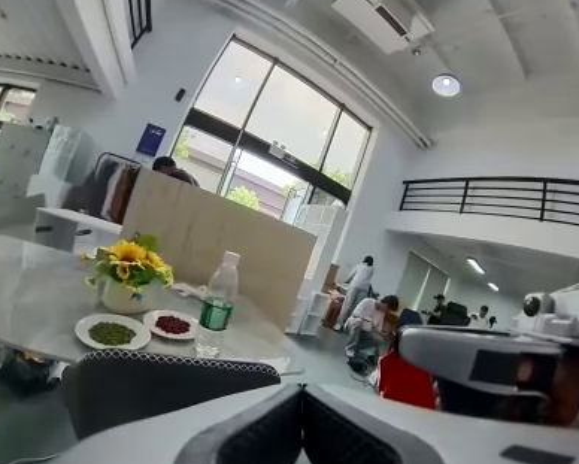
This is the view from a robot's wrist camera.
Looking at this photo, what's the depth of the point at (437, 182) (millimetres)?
4444 mm
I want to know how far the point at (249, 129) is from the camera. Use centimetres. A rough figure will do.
396 cm
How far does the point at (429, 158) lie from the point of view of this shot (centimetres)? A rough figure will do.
484 cm
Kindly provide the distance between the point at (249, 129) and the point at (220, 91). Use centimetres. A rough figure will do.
86 cm
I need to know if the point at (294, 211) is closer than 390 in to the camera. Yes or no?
yes
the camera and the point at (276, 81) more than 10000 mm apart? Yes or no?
no
